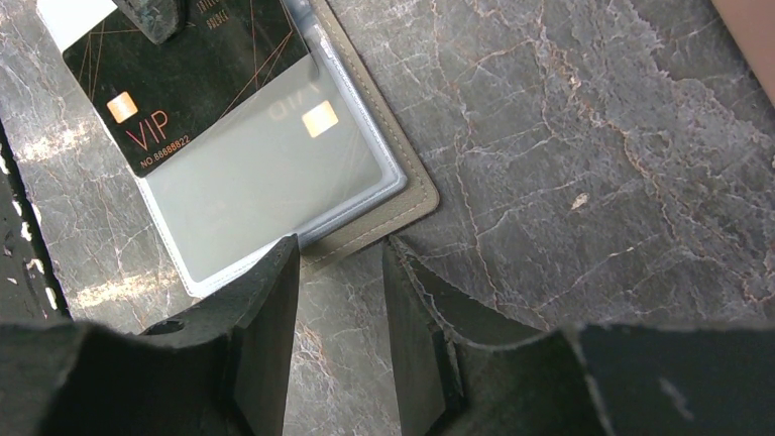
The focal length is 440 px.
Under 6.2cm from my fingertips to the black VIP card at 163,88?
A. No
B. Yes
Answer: A.
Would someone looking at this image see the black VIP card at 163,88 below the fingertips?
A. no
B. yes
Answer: A.
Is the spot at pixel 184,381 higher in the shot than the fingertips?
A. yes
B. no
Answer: B.
